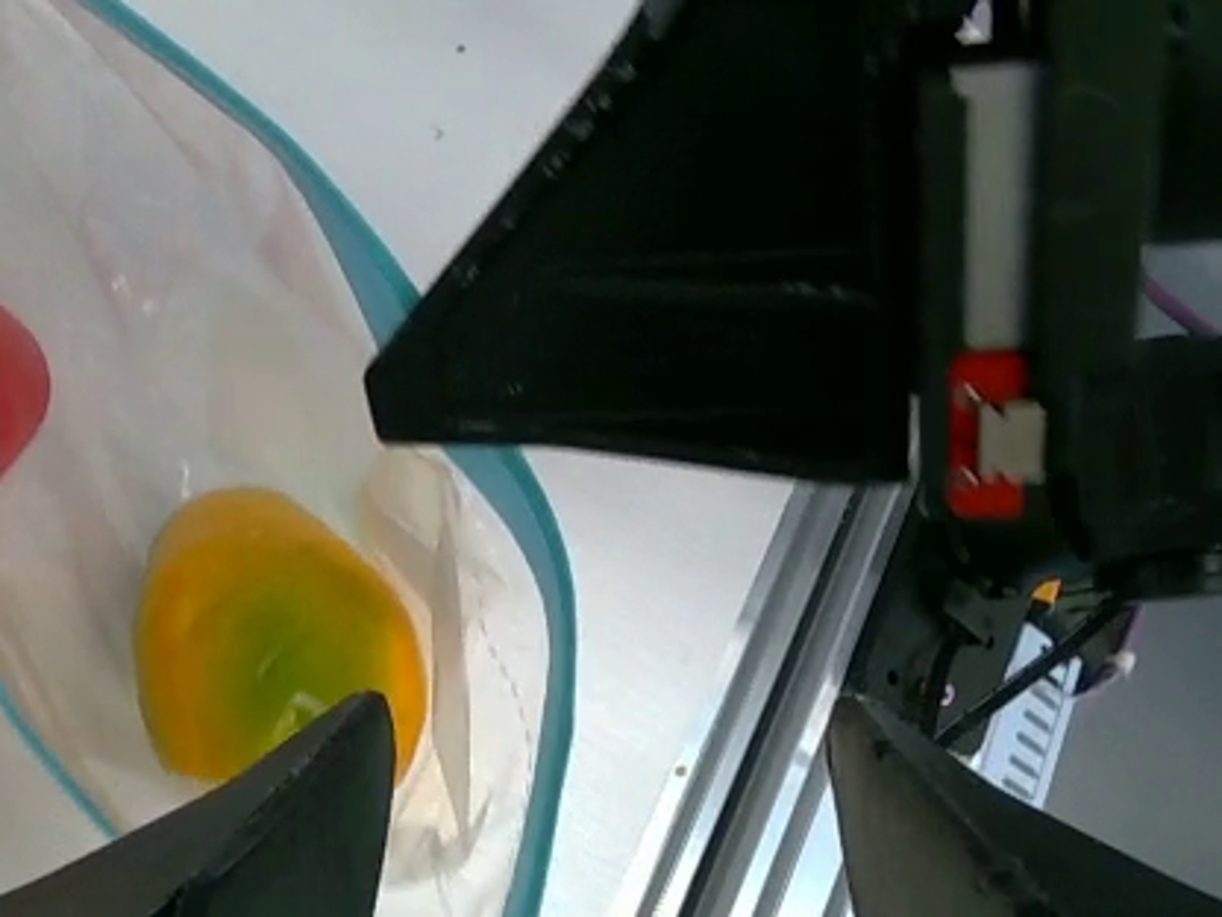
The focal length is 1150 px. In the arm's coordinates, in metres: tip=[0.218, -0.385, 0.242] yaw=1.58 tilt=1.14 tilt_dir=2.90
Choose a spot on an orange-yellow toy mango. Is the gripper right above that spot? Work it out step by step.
Orange-yellow toy mango: pixel (277, 639)
Spot straight below the gripper: (258, 773)
Gap right in the picture ≈ -0.021 m
Gap up in the picture ≈ 0.024 m
Picture right, in the arm's axes = (cos(yaw), sin(yaw)) = (cos(1.58), sin(1.58)) = (-0.009, 1.000)
Picture up, in the arm's axes = (-sin(yaw), cos(yaw)) = (-1.000, -0.009)
Move = gap right × picture right + gap up × picture up = -0.021 × (-0.009, 1.000) + 0.024 × (-1.000, -0.009) = (-0.024, -0.021) m
New position = tip + move = (0.218, -0.385) + (-0.024, -0.021) = (0.194, -0.406) m
Length of the move = √((-0.024)² + (-0.021)²) = 0.032 m
Lined up (within 0.02 m)? 0.032 ≥ 0.02, so no
